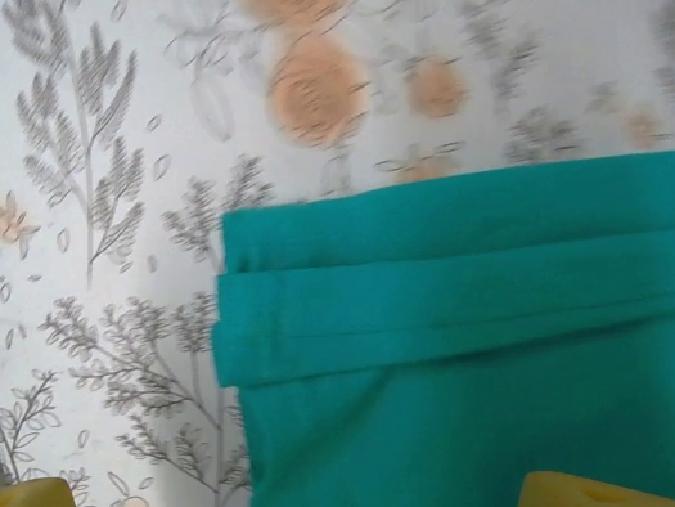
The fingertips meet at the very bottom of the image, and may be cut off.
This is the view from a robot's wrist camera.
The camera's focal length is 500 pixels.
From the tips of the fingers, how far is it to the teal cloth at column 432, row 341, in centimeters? About 6.7 cm straight-line.
